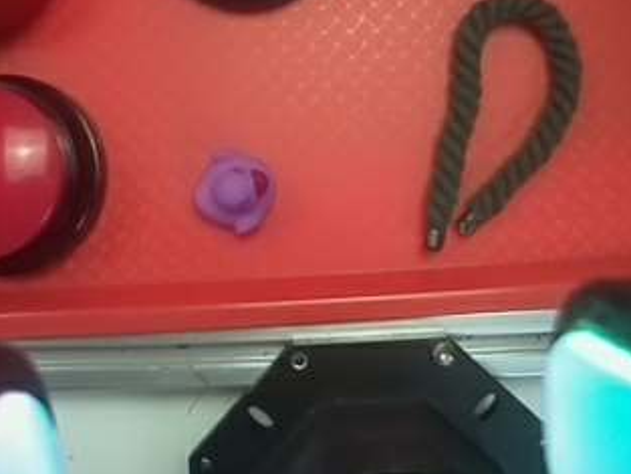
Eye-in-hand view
[INFO] the red tray at (347, 261) camera distance (m): 0.292
[INFO] pixel (206, 277) ↔ the tiny purple rubber duck at (234, 192) distance (m): 0.045
[INFO] the tiny purple rubber duck at (234, 192) depth (m): 0.268
